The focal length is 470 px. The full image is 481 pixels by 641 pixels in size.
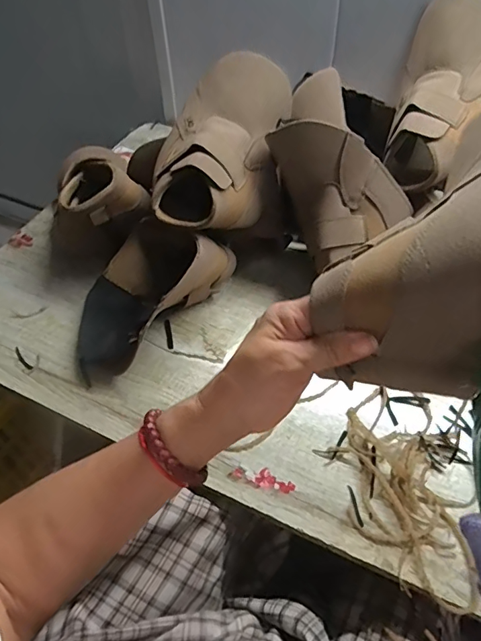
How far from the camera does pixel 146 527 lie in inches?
17.88

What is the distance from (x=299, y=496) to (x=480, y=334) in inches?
11.34

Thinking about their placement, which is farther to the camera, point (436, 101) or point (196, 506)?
point (436, 101)

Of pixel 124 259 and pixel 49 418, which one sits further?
pixel 49 418

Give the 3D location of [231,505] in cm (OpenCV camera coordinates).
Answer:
(-1.0, 19.5, 49.8)

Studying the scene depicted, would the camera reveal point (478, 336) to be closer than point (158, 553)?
Yes

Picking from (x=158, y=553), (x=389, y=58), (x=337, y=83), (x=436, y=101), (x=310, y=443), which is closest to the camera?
(x=158, y=553)

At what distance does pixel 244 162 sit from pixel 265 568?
476mm

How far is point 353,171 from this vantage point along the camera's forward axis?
1.859 ft

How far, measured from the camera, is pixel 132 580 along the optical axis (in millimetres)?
454

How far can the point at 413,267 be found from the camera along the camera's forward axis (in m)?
0.263

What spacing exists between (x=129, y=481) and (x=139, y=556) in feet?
0.661

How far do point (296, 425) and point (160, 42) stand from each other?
0.744 meters

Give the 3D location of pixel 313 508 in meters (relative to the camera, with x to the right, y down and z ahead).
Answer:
(0.073, 0.188, 0.473)

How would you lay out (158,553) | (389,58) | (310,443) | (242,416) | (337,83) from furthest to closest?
(389,58)
(337,83)
(310,443)
(158,553)
(242,416)

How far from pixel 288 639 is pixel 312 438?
19.0 centimetres

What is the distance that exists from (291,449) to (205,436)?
235 mm

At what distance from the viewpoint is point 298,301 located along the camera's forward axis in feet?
0.990

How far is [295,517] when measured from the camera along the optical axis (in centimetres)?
46.5

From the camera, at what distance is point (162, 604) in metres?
0.445

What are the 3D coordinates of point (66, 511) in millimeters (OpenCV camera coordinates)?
(-111, 122, 302)

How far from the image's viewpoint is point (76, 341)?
61.7cm

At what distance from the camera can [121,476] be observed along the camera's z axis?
306mm
